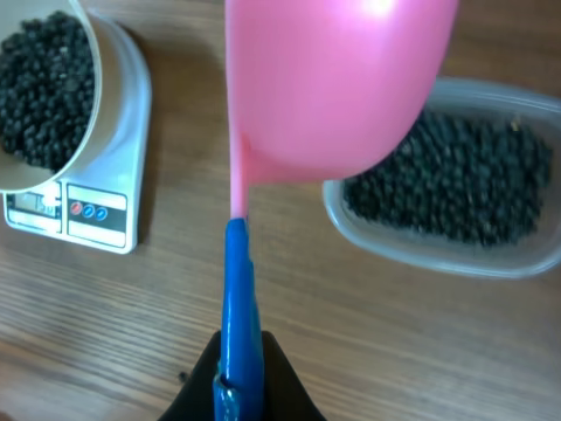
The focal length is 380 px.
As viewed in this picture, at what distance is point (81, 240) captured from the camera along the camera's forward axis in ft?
1.199

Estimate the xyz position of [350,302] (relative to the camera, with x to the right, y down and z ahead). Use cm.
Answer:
(6.2, 8.4, 35.3)

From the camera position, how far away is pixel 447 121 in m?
0.289

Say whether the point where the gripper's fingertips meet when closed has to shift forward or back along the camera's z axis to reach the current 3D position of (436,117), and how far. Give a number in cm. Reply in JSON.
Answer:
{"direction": "forward", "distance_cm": 19.6}

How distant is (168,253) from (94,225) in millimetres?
78

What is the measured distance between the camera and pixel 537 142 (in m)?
0.276

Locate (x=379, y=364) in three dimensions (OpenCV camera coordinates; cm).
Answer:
(9.0, 14.1, 35.8)

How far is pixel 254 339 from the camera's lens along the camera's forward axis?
6.8 centimetres

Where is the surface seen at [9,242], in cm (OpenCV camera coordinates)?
(-30.5, 3.6, 39.8)

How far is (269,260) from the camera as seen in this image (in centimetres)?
35.9

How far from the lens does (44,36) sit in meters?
0.302

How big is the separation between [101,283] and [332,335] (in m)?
0.244

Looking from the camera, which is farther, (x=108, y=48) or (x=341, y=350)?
(x=341, y=350)

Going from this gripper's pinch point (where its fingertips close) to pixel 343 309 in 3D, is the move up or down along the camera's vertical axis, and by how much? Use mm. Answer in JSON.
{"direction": "down", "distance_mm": 56}

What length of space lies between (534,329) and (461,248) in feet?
0.365

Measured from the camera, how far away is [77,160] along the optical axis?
271 millimetres

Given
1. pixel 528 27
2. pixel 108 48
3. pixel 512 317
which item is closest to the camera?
pixel 108 48

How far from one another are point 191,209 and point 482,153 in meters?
0.249

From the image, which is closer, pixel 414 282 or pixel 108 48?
pixel 108 48

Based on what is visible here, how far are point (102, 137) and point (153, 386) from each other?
27.1 centimetres

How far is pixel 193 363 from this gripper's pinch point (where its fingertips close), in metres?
0.327

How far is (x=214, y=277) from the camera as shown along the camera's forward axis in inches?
14.51

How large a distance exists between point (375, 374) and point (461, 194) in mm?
181

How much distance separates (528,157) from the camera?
11.05 inches

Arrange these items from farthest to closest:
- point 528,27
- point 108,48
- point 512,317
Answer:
point 512,317 > point 528,27 > point 108,48

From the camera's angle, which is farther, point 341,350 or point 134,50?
point 341,350

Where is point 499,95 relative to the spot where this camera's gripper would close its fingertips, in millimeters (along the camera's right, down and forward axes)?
(146, -107, 155)
